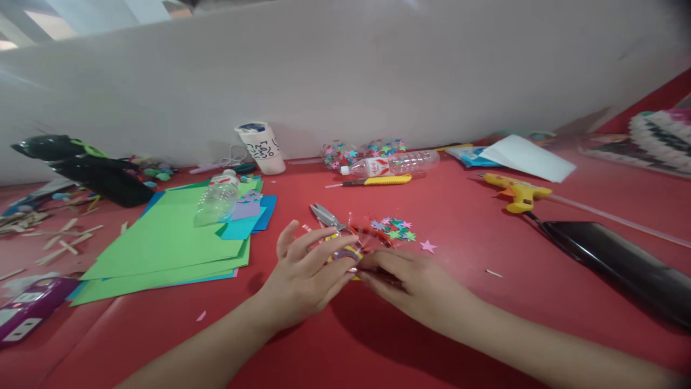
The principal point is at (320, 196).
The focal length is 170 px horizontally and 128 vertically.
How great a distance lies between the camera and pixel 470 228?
0.969 ft

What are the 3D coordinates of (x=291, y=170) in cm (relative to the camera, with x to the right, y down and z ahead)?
(-9.1, -11.0, 54.3)

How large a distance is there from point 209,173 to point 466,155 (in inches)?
31.18

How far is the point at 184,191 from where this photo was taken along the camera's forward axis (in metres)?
0.500

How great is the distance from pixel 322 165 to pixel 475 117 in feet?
6.473

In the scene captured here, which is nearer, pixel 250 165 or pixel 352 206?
pixel 352 206

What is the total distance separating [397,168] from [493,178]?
0.196m

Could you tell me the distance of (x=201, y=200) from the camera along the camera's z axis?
0.369 m

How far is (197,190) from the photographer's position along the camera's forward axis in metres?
0.500

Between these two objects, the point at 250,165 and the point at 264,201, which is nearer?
the point at 264,201

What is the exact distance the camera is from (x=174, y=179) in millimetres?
574

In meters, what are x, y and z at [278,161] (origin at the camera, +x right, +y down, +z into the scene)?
(-0.125, -0.142, 0.509)

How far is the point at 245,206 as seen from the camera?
407 mm

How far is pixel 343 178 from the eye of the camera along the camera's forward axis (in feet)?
1.526

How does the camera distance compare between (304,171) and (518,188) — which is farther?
(304,171)

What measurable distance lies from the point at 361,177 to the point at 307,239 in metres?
0.340

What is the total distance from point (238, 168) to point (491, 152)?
0.711 meters

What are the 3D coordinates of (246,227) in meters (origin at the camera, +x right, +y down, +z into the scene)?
(-0.155, 0.082, 0.356)

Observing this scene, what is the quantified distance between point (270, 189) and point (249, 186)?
7.1 cm

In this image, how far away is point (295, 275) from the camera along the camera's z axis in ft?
0.539

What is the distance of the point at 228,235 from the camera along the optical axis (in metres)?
0.341
